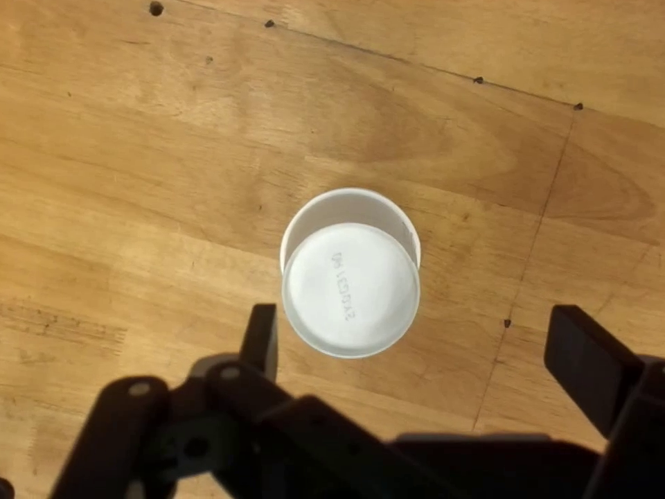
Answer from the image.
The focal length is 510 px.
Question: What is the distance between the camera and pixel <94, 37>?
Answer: 34.2 cm

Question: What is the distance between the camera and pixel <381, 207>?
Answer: 31.5 cm

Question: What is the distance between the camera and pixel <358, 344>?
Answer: 25.1 cm

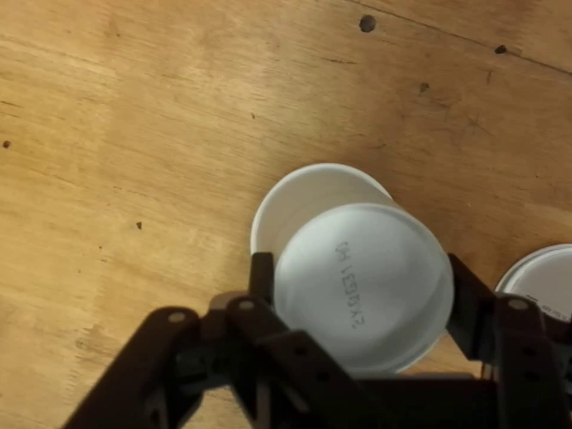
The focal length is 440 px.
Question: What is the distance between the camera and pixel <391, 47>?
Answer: 25.4 cm

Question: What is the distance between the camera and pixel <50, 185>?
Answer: 26.1 cm

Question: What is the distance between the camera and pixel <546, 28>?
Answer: 25.3 cm

